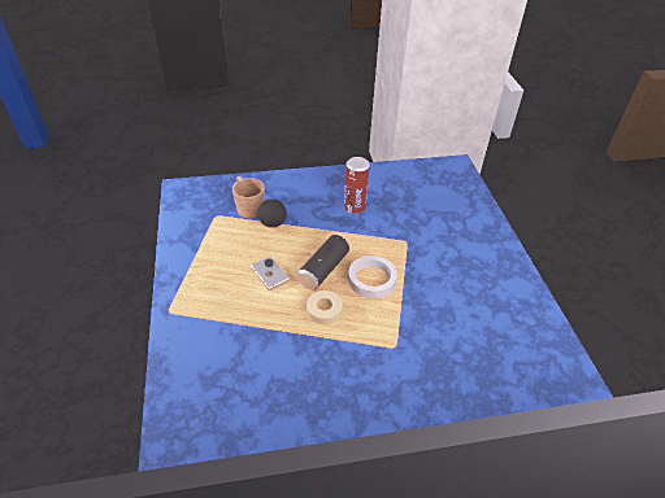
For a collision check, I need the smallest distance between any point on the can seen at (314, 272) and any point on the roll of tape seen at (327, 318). Approximately 10 mm
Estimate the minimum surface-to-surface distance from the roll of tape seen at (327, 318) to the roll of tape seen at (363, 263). Approximately 44 mm
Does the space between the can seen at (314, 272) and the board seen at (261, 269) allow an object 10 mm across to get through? Yes
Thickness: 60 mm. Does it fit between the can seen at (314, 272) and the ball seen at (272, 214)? Yes
